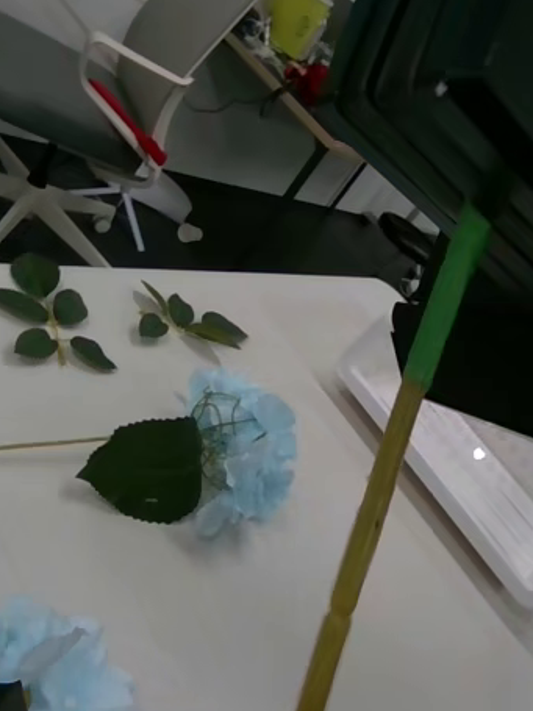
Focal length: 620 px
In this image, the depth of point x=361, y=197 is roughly 3.83 m.
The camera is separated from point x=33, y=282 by 0.57 m.
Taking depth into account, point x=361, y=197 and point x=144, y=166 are 2.44 m apart.
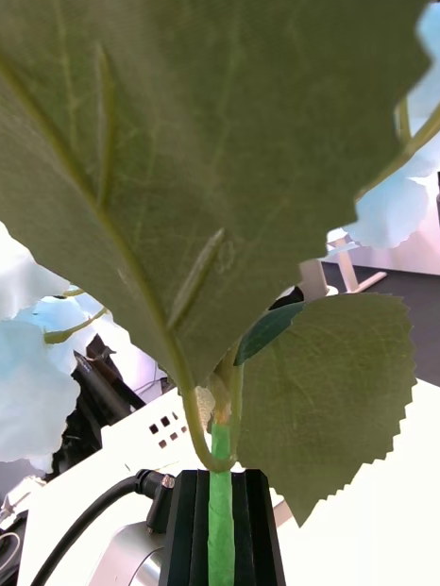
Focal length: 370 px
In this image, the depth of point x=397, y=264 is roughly 2.67 m.
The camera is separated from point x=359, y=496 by 0.49 m.
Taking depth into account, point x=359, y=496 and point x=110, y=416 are 0.81 m apart.
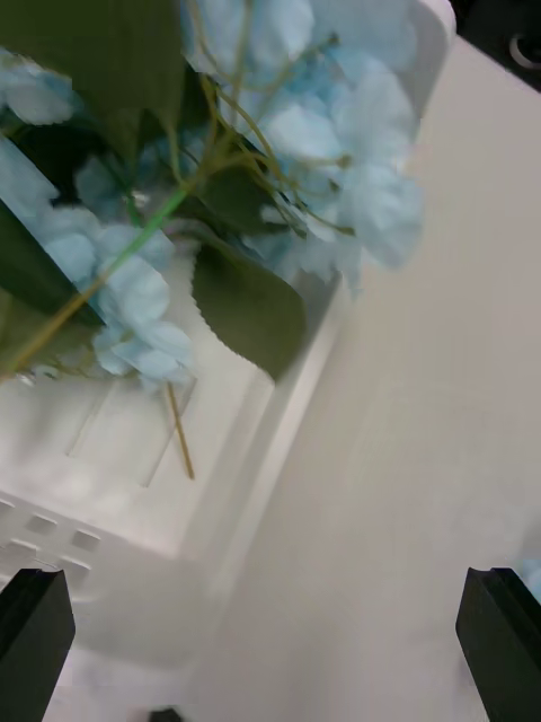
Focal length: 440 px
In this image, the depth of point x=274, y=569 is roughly 0.30 m.
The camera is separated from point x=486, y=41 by 1.37 m.
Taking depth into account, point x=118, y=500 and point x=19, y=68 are 0.23 m apart.
